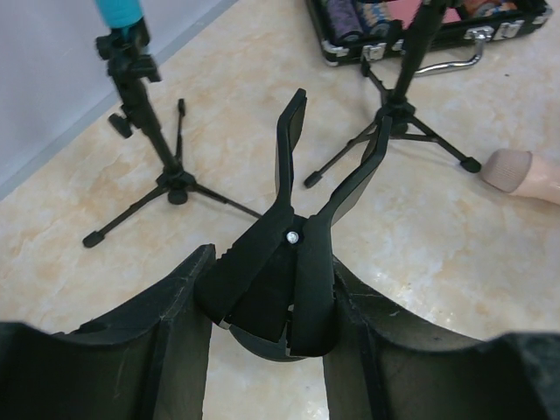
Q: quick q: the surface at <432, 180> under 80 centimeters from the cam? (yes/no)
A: yes
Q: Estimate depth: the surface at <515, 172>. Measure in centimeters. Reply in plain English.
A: Looking through the camera, the surface at <515, 172> is about 39.9 centimeters away.
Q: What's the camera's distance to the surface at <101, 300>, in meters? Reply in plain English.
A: The distance between the lens and the surface at <101, 300> is 0.388 meters.
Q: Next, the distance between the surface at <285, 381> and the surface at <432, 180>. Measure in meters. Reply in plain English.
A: The vector from the surface at <285, 381> to the surface at <432, 180> has a length of 0.273 meters.
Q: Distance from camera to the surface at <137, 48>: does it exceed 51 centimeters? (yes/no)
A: no
